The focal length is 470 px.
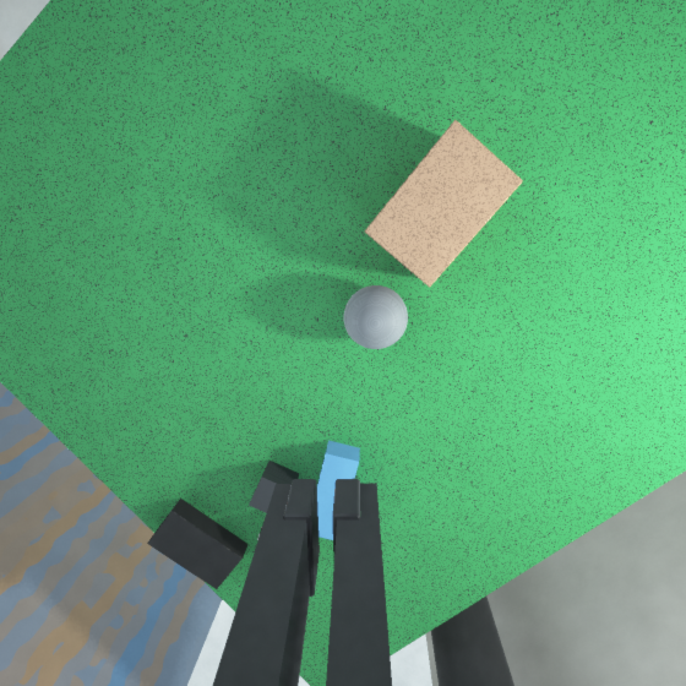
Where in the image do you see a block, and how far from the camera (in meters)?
(333,468), 0.455 meters

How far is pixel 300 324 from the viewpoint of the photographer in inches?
17.83

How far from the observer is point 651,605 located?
653 mm

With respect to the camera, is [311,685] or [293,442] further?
[311,685]

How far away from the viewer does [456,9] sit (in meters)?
0.383

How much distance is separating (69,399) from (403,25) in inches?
18.65

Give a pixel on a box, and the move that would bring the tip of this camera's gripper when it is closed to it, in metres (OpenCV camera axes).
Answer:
(442, 203), offset (0.080, -0.155, 0.217)

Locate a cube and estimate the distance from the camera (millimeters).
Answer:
(268, 483), 457 millimeters

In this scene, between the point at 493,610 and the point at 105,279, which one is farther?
the point at 493,610

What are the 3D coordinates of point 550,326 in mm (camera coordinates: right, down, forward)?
(194, -15, 439)

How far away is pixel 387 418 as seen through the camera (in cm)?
47.0

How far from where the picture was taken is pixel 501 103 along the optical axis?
0.397 metres

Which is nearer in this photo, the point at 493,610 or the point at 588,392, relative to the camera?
the point at 588,392

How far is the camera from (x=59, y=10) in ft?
1.316

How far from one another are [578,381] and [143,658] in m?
0.832

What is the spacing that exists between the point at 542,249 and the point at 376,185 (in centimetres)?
15.9

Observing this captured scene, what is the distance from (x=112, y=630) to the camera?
2.586ft

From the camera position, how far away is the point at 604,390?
0.450 m

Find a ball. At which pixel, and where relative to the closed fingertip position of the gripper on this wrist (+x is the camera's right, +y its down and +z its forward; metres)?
(375, 317), offset (0.031, -0.071, 0.253)

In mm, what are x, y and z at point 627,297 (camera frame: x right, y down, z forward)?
(259, -42, 428)

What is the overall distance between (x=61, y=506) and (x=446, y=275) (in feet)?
2.726
